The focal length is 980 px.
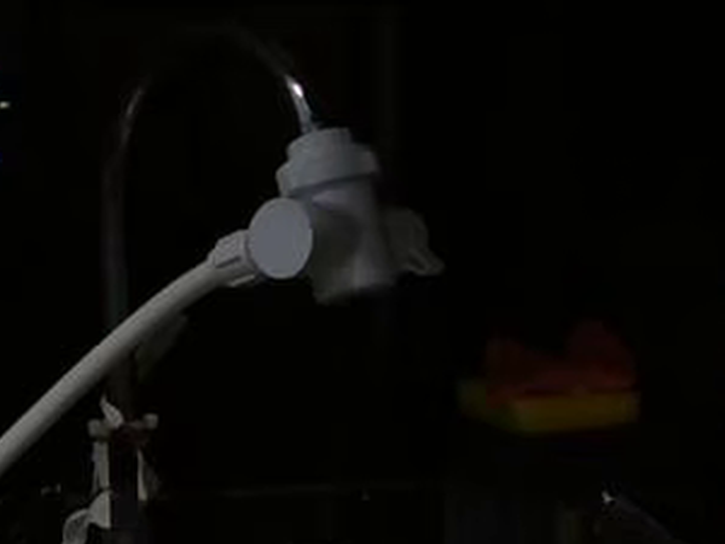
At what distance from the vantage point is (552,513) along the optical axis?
0.512m

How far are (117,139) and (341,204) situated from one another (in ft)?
0.513

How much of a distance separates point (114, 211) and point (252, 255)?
0.155 metres

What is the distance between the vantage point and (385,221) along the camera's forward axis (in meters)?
0.368

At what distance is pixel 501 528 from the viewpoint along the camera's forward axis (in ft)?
1.704

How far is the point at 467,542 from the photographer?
541 mm

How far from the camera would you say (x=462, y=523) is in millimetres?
542

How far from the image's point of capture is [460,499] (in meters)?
0.542

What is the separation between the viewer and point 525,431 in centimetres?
50.8

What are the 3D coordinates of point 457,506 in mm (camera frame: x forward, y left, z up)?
(546, -53, -131)

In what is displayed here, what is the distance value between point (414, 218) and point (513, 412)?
164mm

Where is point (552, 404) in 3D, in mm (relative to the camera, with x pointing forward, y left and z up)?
(513, -97, -69)

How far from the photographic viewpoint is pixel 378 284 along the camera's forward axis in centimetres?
35.8

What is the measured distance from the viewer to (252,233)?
0.346 metres

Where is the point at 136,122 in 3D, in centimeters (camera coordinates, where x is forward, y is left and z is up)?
(45.6, 10.6, 7.0)
